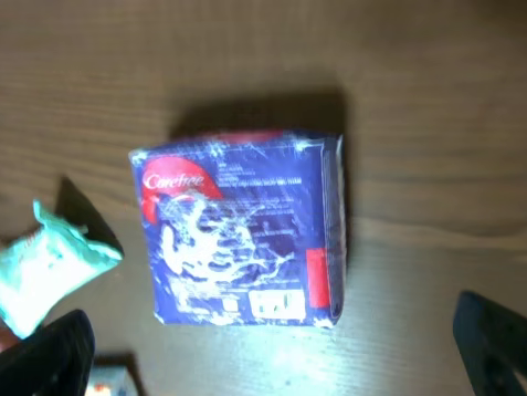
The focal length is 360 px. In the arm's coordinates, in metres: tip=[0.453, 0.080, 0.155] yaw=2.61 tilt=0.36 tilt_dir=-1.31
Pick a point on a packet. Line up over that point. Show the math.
Packet: at (23, 278)
Where the gripper would land: (312, 228)
Gap right in the picture ≈ -0.241 m
Gap up in the picture ≈ -0.069 m
Picture right, in the arm's axes = (cos(yaw), sin(yaw)) = (cos(2.61), sin(2.61)) = (-0.862, 0.507)
Picture up, in the arm's axes = (-sin(yaw), cos(yaw)) = (-0.507, -0.862)
Move = gap right × picture right + gap up × picture up = -0.241 × (-0.862, 0.507) + (-0.069) × (-0.507, -0.862) = (0.243, -0.063) m
Goal = tip + move = (0.453, 0.080) + (0.243, -0.063) = (0.696, 0.017) m
Distance to move = √(0.243² + (-0.063)²) = 0.251 m
Lined up to begin with (within 0.02 m)? 0.251 ≥ 0.02, so no
